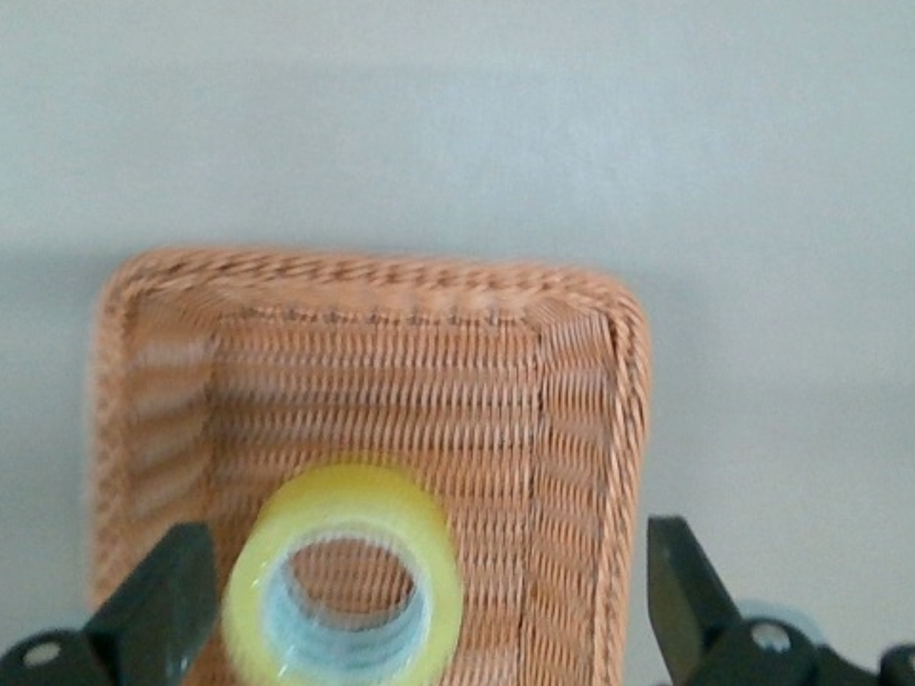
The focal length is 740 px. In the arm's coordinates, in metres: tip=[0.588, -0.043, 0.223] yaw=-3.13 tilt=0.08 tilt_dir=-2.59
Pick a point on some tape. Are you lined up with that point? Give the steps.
Tape: at (311, 662)
Going straight down, the gripper lands at: (426, 349)
Offset right in the picture ~ -0.059 m
Offset up in the picture ~ -0.146 m
Picture right, in the arm's axes = (cos(yaw), sin(yaw)) = (cos(-3.13), sin(-3.13)) = (-1.000, -0.012)
Picture up, in the arm's axes = (-sin(yaw), cos(yaw)) = (0.012, -1.000)
Move = offset right * picture right + offset up * picture up = -0.059 * (-1.000, -0.012) + (-0.146) * (0.012, -1.000) = (0.057, 0.147) m
Goal = tip + move = (0.588, -0.043) + (0.057, 0.147) = (0.645, 0.104) m
Distance to move = sqrt(0.057**2 + 0.147**2) = 0.158 m
Lined up (within 0.02 m)? 0.158 >= 0.02, so no
